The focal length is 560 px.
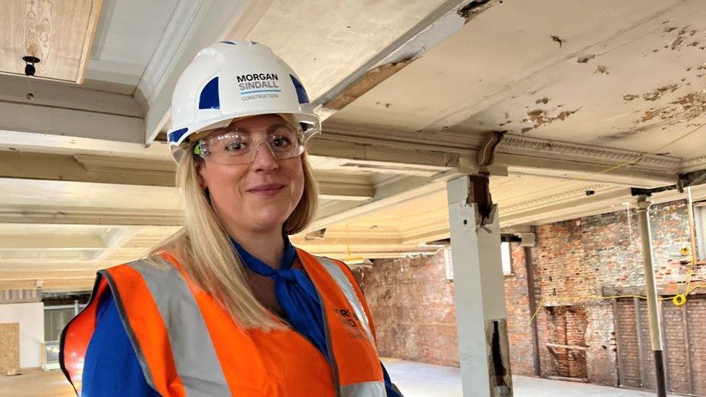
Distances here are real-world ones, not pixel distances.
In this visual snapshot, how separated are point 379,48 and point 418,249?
8.81 m

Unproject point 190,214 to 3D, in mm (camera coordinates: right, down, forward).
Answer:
(-328, 32, 1127)

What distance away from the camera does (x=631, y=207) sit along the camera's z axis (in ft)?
25.1

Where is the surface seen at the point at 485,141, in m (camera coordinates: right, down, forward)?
(1.00, -0.43, 4.22)

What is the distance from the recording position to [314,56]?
243 centimetres

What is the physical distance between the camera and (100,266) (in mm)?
10523

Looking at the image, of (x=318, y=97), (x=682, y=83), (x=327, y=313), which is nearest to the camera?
(x=327, y=313)

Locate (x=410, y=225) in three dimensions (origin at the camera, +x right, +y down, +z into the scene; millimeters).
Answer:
(943, 451, 9156)

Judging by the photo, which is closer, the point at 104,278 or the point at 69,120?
the point at 104,278

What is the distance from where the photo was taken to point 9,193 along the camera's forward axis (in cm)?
509

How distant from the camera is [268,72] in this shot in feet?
4.14

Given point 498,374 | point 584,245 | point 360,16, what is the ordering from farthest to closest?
point 584,245 → point 498,374 → point 360,16

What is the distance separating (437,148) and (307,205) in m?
2.83

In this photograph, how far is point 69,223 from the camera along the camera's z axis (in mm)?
5844

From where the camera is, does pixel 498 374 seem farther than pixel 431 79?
Yes

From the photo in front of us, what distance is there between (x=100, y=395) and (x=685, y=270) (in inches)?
314

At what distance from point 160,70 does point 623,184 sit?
446cm

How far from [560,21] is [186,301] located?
6.97ft

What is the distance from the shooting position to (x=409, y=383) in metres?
9.66

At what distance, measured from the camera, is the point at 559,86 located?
3328mm

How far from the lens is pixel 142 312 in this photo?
0.95 metres

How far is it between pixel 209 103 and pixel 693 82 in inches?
128

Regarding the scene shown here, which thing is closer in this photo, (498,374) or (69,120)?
(69,120)
